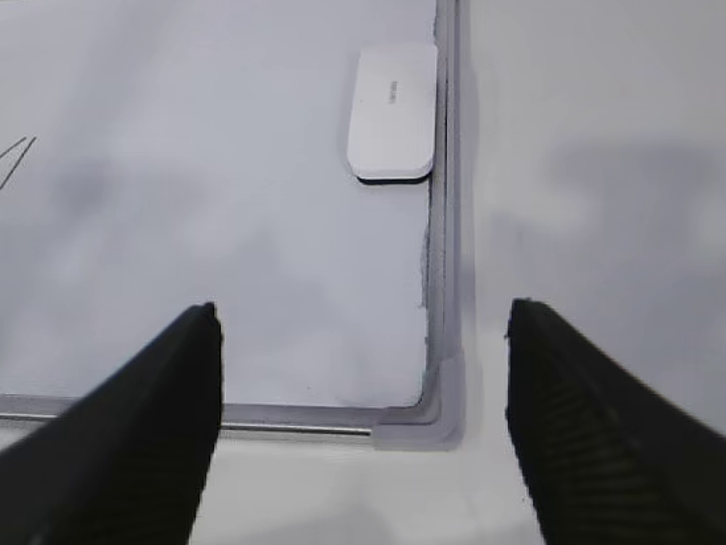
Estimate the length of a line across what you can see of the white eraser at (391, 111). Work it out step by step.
Physical size ≈ 6.0 cm
Endpoints: (352, 110), (434, 113)
Size in the image = √((434 − 352)² + (113 − 110)²) = 82 px
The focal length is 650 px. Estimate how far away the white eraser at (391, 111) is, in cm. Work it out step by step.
Depth = focal length × physical size / size in the image = 650 × 6.0 / 82 = 47.6 cm
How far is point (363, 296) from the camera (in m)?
0.41
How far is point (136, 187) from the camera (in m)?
0.50
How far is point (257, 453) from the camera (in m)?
0.37
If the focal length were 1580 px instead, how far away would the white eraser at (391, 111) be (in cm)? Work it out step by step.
Depth = focal length × physical size / size in the image = 1580 × 6.0 / 82 = 115.6 cm
